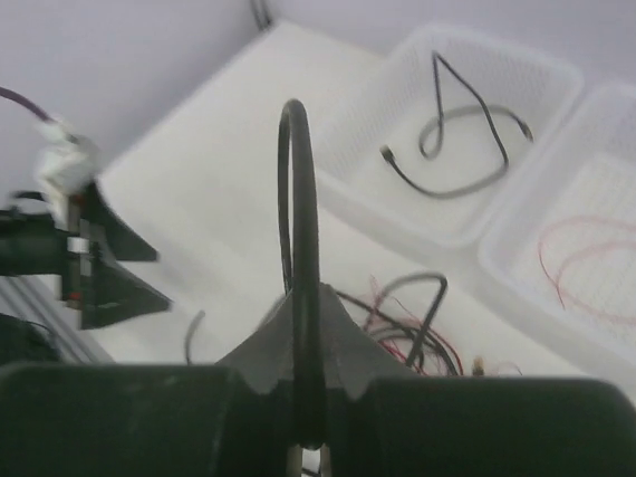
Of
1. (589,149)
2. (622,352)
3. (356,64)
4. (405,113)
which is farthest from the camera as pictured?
(356,64)

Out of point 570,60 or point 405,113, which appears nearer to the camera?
point 570,60

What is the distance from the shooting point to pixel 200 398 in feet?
0.110

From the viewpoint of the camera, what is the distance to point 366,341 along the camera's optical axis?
0.094 meters

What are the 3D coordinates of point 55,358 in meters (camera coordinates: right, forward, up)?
(-0.364, 0.591, -0.165)

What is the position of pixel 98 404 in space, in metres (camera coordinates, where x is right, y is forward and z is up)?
(-0.016, 0.032, -0.012)

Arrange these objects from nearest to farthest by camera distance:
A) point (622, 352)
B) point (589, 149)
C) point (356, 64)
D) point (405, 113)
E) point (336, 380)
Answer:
point (336, 380), point (622, 352), point (589, 149), point (405, 113), point (356, 64)

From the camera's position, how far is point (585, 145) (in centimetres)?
61.6

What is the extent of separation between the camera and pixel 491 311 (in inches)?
21.90

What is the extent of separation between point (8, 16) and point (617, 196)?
0.902m

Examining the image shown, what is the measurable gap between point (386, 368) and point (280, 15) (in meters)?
0.999

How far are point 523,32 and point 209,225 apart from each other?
0.544 metres

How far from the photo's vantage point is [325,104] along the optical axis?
795 mm

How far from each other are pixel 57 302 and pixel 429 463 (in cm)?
76.3

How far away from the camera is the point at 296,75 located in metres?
0.849

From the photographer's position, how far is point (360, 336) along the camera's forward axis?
0.097 m

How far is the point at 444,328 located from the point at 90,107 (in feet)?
2.314

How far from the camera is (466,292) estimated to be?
57.5cm

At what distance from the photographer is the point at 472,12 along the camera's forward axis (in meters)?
0.651

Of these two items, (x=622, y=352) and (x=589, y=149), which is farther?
(x=589, y=149)

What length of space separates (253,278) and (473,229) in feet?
1.014

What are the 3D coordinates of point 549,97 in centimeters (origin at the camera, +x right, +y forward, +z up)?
(33.7, 63.5, 20.4)

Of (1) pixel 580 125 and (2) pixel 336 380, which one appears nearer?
(2) pixel 336 380
